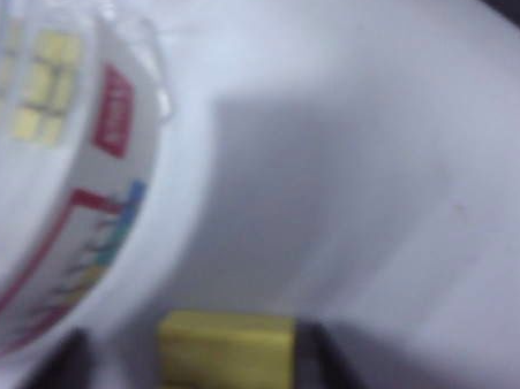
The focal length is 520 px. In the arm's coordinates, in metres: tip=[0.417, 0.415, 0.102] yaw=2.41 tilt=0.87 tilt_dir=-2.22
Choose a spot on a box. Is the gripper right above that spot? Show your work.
Box: pixel (4, 143)
Where the gripper would land: (208, 331)
Gap right in the image ≈ -0.016 m
Gap up in the image ≈ 0.024 m
Image right, in the arm's axes = (cos(yaw), sin(yaw)) = (cos(2.41), sin(2.41)) = (-0.744, 0.668)
Image up, in the arm's axes = (-sin(yaw), cos(yaw)) = (-0.668, -0.744)
Move = gap right * image right + gap up * image up = -0.016 * (-0.744, 0.668) + 0.024 * (-0.668, -0.744) = (-0.004, -0.029) m
New position = tip + move = (0.417, 0.415) + (-0.004, -0.029) = (0.413, 0.386) m
Distance to move = sqrt((-0.004)^2 + (-0.029)^2) = 0.029 m
Lined up (within 0.02 m)? 0.029 >= 0.02, so no
